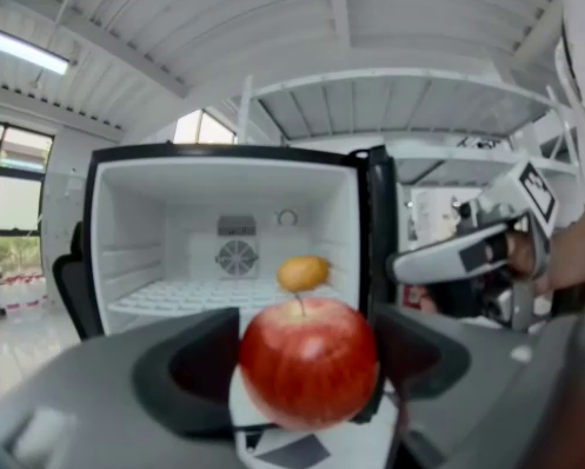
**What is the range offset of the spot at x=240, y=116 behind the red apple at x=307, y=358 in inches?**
Roughly 28.3 inches.

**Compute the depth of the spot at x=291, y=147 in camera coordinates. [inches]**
Roughly 8.6 inches.

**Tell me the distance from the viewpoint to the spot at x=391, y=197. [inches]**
Roughly 8.1 inches.

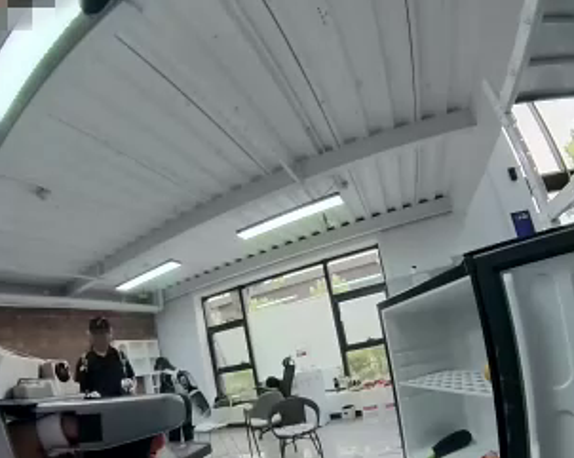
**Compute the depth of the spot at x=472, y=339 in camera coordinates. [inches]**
Roughly 23.9 inches.

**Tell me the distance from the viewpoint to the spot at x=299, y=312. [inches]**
Roughly 151.1 inches.

